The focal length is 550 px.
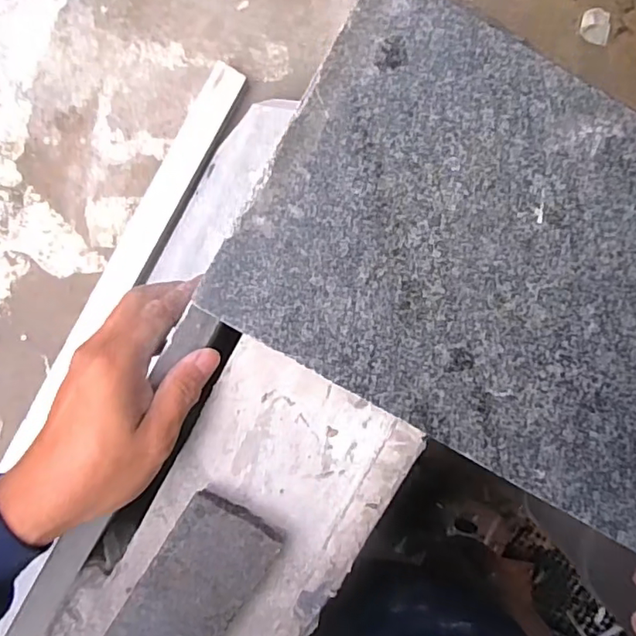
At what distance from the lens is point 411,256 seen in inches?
11.74

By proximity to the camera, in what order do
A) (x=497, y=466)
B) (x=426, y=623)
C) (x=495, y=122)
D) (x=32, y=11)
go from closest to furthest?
1. (x=495, y=122)
2. (x=497, y=466)
3. (x=426, y=623)
4. (x=32, y=11)

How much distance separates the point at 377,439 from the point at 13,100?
628mm

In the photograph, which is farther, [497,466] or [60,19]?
[60,19]

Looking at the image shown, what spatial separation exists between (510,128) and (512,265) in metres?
0.07

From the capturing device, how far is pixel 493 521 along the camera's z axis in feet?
4.77

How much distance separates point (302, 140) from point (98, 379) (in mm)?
163

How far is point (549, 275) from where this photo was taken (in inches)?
11.88

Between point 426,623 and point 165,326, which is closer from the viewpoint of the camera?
point 165,326

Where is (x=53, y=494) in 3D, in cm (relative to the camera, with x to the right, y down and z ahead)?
(-13.4, 8.9, 27.9)

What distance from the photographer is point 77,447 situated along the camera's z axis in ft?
0.93

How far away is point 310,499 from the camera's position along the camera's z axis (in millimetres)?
346

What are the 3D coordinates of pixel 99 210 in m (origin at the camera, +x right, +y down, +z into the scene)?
(-0.275, -0.136, 0.687)

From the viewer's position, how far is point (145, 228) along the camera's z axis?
662 millimetres

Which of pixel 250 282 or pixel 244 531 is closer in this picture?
pixel 250 282

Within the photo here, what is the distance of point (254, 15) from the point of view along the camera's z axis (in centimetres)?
66.5

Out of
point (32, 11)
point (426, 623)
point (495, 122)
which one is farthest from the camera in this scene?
point (32, 11)

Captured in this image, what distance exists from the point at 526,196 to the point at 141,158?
0.52 m

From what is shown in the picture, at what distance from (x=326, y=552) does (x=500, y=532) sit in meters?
1.26

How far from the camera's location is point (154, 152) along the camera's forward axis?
2.226 feet

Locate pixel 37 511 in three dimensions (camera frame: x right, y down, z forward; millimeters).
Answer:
(-141, 98, 277)

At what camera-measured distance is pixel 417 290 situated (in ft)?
0.99

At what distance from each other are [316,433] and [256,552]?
7.8cm
